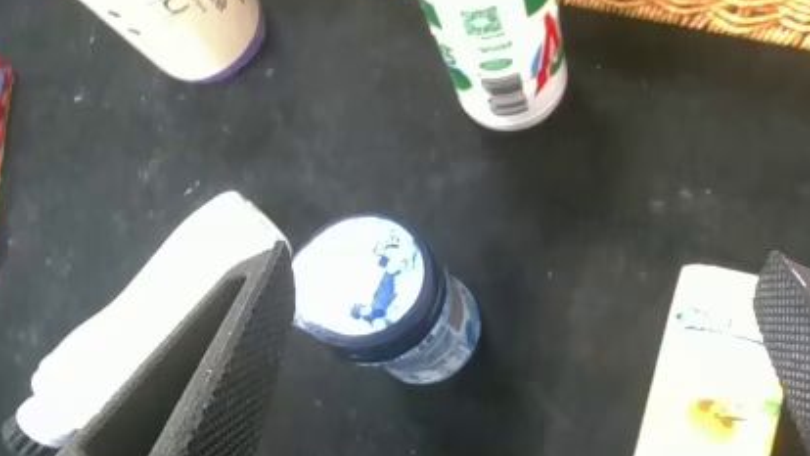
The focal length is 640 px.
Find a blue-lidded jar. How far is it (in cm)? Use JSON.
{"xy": [384, 306], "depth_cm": 19.9}
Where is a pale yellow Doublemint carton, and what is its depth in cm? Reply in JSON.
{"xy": [713, 402], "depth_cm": 21.4}
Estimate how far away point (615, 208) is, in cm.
27.3
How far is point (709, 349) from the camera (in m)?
0.218
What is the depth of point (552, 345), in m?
0.265
